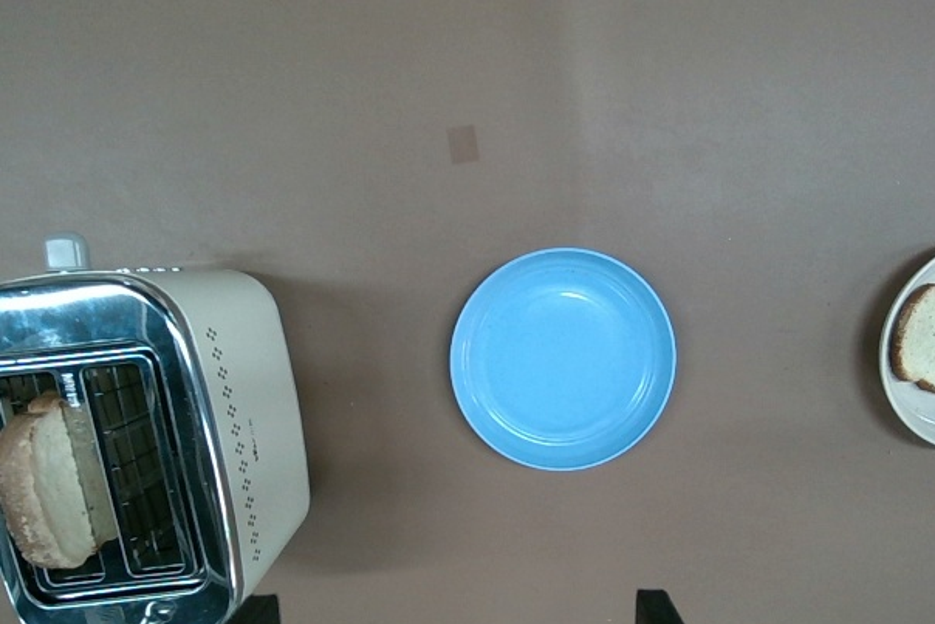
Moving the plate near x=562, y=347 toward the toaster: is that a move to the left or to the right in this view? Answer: Left
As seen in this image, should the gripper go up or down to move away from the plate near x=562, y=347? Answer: Down
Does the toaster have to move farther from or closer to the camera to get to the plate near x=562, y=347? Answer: Farther
